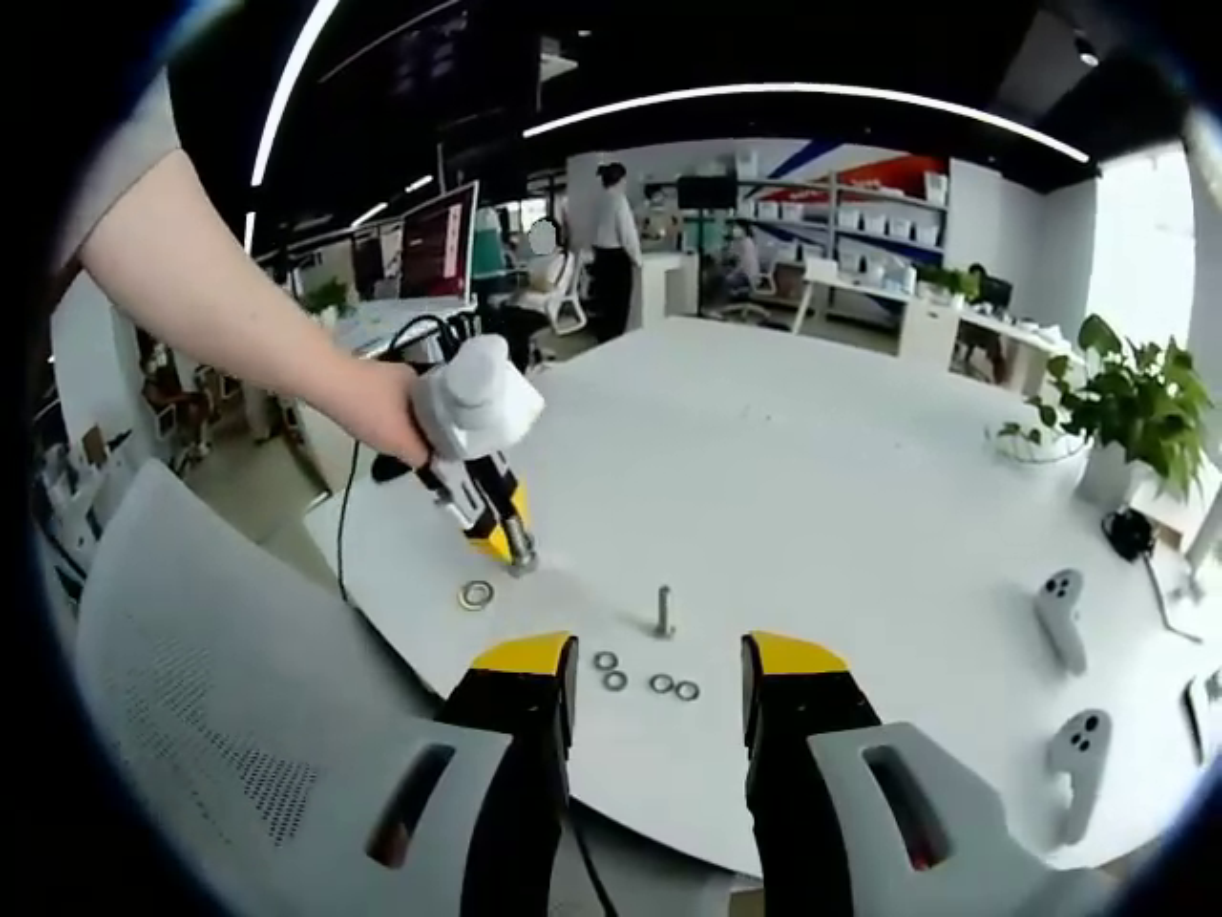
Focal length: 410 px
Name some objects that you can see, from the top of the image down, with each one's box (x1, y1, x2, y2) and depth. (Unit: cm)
white shelving unit: [739, 172, 947, 256], 389.7 cm
computer monitor: [676, 176, 737, 210], 349.8 cm
computer monitor: [399, 181, 477, 300], 66.2 cm
computer monitor: [351, 229, 384, 300], 401.9 cm
white office chair: [516, 252, 588, 336], 263.7 cm
green potted plant: [300, 277, 351, 327], 225.6 cm
small metal ring: [458, 581, 495, 611], 34.3 cm

